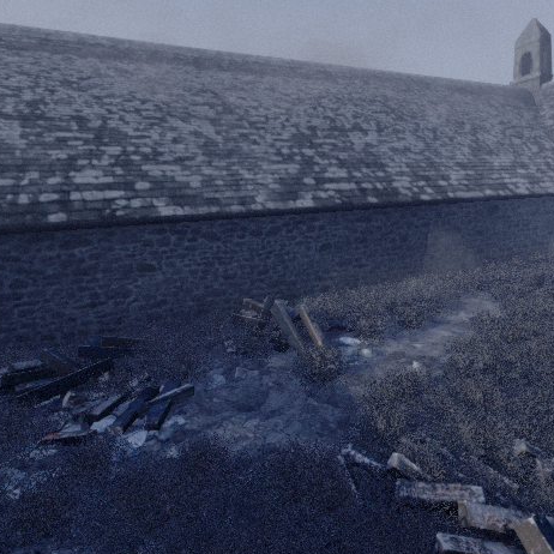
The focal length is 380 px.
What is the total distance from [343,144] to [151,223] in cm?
713

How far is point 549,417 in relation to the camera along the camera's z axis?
15.0 ft

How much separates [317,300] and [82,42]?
12.0m

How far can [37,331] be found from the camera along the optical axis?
862cm

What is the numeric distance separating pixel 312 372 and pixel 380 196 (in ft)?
21.3

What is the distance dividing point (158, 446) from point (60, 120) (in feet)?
29.5

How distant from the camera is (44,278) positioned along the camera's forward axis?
8.48m

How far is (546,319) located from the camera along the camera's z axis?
7.87 metres

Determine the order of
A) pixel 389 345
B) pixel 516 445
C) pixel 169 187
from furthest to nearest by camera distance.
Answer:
pixel 169 187
pixel 389 345
pixel 516 445

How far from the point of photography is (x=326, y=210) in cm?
1041

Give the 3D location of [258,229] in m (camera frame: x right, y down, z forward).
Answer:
(-0.45, -1.27, 9.98)

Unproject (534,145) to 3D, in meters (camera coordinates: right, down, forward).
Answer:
(11.88, -6.07, 16.23)

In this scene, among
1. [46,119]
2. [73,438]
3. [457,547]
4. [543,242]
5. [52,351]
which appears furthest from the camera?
[543,242]

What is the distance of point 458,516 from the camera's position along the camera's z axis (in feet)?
10.8

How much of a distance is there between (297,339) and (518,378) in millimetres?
3887

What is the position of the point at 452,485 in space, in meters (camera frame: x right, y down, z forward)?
(1.69, 1.96, 3.74)

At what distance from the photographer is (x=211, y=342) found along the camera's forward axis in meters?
8.56

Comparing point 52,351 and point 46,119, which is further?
point 46,119

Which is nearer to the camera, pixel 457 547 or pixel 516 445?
pixel 457 547

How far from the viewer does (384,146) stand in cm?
1306

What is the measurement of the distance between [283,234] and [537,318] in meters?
6.29

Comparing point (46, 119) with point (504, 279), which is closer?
point (46, 119)

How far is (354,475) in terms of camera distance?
4309mm
